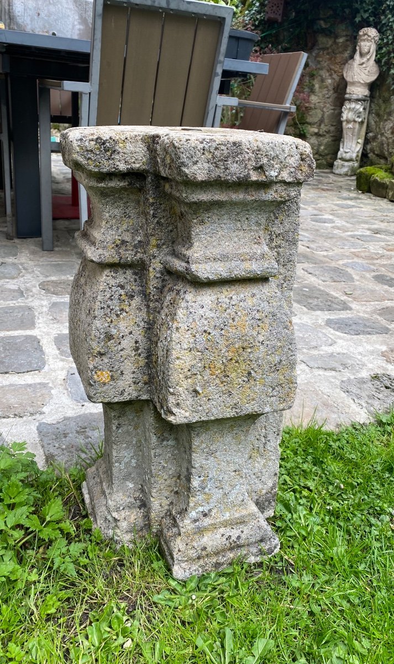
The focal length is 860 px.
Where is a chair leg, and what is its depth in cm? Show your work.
Pixel: (45, 168)
Opposite edges: (42, 87), (46, 250)
Apparent size = sqrt((46 - 42)^2 + (250 - 87)^2) = 163 px
Physical size ≈ 65.9 cm
Distance from the camera = focal length * physical size / apparent size = 860 * 65.9 / 163 = 347.7 cm
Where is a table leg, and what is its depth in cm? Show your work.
Pixel: (26, 155)
Opposite edges: (23, 77), (29, 236)
Apparent size = sqrt((29 - 23)^2 + (236 - 77)^2) = 159 px
Physical size ≈ 66.3 cm
Distance from the camera = focal length * physical size / apparent size = 860 * 66.3 / 159 = 358.6 cm
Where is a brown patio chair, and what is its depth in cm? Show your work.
Pixel: (269, 94)
Opposite edges: (241, 128), (303, 52)
Apparent size = sqrt((303 - 241)^2 + (128 - 52)^2) = 98 px
Physical size ≈ 44.6 cm
Distance from the camera = focal length * physical size / apparent size = 860 * 44.6 / 98 = 391.4 cm
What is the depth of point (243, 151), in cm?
186.2
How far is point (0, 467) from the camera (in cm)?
213.9
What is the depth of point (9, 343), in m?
2.831
